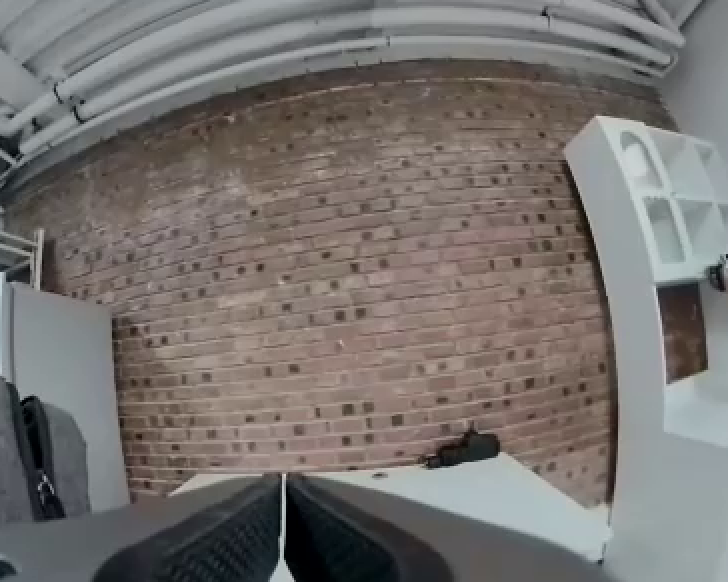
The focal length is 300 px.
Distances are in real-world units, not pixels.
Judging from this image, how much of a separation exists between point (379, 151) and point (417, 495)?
4.230ft

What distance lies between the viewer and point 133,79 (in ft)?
3.363

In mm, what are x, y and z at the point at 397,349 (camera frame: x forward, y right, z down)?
(1123, 125, 212)

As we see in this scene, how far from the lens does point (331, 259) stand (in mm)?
1171

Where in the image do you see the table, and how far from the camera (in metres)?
[489, 489], 0.779 metres

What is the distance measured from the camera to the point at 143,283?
3.616 ft

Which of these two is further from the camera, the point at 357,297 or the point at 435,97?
the point at 435,97

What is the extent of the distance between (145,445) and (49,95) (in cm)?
174.2

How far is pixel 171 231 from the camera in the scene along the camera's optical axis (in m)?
1.156

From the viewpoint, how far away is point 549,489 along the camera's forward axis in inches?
28.15

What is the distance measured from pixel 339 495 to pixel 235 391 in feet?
3.691

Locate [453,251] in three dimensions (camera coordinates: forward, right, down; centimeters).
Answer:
(121.0, 34.8, -15.7)

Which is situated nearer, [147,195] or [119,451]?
[119,451]

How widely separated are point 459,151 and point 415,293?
66.9cm

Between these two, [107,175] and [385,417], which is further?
[107,175]

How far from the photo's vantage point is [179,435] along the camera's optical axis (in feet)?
3.243

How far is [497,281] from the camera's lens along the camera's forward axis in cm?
120.1

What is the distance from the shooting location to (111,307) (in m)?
1.069
